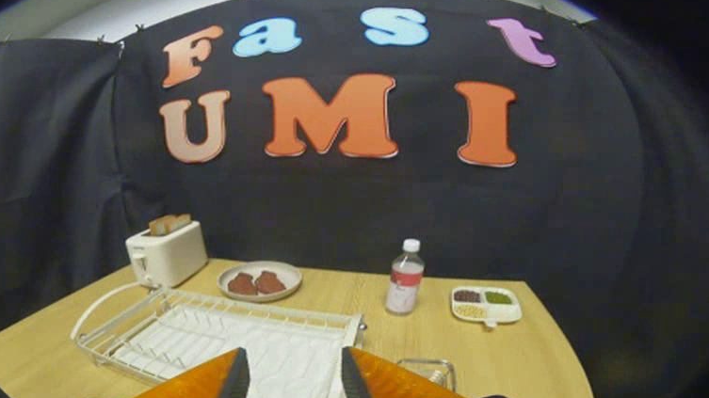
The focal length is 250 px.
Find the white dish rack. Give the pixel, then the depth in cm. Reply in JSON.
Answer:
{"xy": [239, 339], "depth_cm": 41.3}

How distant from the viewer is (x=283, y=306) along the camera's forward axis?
1.788ft

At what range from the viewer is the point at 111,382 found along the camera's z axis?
209mm

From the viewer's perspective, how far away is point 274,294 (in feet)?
1.820

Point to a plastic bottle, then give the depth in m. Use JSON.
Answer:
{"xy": [405, 278], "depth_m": 0.509}

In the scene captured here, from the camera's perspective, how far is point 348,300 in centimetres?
59.2

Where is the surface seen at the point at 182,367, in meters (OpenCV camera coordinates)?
(-0.295, 0.301, 0.307)

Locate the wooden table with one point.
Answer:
(493, 367)

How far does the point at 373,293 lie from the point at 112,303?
723 mm

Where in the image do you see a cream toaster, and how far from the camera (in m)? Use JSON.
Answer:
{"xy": [166, 252], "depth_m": 0.500}

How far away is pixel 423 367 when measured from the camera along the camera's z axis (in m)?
0.399

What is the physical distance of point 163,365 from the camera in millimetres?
296

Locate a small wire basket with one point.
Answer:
(427, 365)

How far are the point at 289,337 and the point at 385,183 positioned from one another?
469 mm

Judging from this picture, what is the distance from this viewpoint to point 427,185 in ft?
2.334

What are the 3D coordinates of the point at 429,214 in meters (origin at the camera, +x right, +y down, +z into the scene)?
(0.218, 0.040, 0.723)

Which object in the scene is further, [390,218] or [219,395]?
[390,218]

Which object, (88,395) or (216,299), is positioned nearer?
(88,395)

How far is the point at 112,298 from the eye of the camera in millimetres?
429

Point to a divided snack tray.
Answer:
[485,304]

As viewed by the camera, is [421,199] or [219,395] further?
[421,199]

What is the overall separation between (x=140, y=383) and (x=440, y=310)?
66.2 centimetres

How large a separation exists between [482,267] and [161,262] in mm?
921
